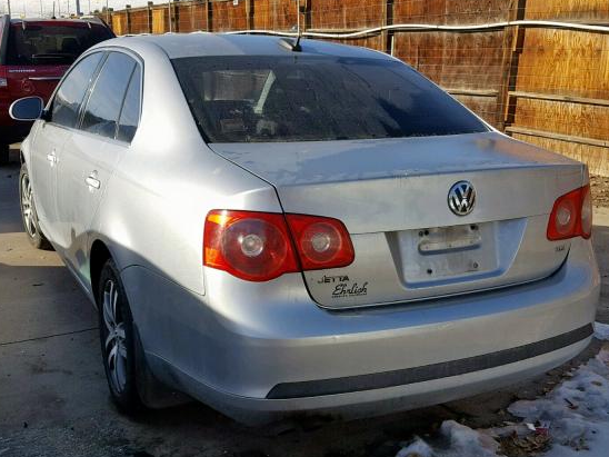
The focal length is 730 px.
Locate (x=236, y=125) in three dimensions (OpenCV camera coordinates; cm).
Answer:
(-28, -42, 300)

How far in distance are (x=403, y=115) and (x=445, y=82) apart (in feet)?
25.0

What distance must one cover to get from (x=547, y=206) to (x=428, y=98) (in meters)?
1.01

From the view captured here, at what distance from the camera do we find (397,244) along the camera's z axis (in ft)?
8.09

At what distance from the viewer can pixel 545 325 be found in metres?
2.70

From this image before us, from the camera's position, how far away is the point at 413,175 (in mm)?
2497

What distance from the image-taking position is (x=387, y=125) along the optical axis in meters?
3.17

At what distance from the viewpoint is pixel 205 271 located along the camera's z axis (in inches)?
95.6

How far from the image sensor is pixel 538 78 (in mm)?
9010

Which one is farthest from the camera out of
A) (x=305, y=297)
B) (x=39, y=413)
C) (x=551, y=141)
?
(x=551, y=141)

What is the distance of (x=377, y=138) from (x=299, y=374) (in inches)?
44.5

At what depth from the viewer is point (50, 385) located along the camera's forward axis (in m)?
3.55

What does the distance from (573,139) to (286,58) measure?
6040 mm

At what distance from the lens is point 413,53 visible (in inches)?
442

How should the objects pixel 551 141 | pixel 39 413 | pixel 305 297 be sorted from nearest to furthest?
pixel 305 297
pixel 39 413
pixel 551 141

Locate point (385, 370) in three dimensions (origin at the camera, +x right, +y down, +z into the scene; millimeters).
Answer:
(267, 471, 2414)

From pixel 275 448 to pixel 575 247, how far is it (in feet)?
4.78

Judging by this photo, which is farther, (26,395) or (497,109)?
(497,109)

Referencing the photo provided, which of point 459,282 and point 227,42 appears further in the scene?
point 227,42

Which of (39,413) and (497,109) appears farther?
(497,109)

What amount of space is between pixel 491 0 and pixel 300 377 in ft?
27.8

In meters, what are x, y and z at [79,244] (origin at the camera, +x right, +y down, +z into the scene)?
(-1.16, 0.08, 3.76)

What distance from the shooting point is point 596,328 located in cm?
419
